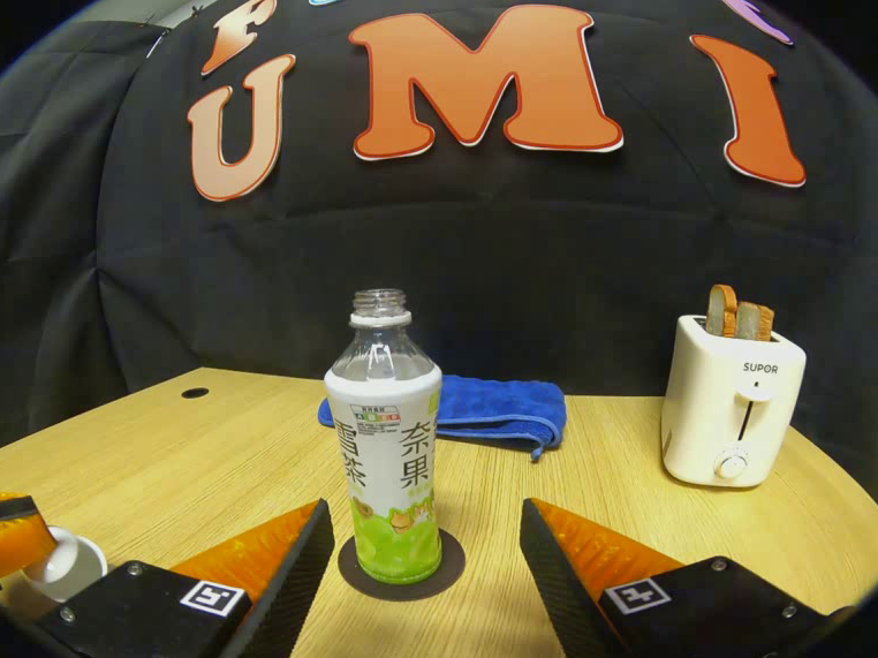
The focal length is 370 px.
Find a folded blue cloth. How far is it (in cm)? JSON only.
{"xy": [490, 409], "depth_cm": 39.7}
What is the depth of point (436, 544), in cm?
20.3
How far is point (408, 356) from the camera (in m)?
0.17
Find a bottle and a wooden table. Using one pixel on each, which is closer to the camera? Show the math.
Bottle: at (385, 444), depth ≈ 16.0 cm
Wooden table: at (201, 455), depth ≈ 36.4 cm
Comparison: 16.0 < 36.4
Closer: bottle
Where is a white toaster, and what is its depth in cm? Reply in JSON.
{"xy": [733, 409], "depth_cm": 21.9}
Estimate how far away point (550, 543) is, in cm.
10.4
